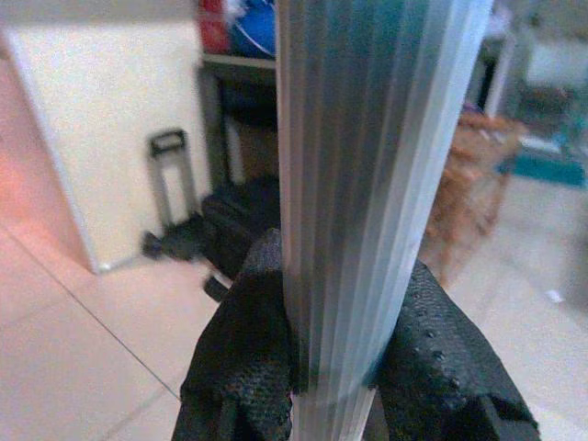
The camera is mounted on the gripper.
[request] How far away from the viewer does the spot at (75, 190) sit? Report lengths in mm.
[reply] 1079 millimetres
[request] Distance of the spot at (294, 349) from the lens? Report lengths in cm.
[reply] 6.9 centimetres
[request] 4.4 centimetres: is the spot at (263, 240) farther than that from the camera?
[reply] Yep
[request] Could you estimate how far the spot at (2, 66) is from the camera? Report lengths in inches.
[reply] 37.6 inches
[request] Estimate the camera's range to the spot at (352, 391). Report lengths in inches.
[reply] 2.9 inches
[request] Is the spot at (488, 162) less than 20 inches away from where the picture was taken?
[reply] Nope
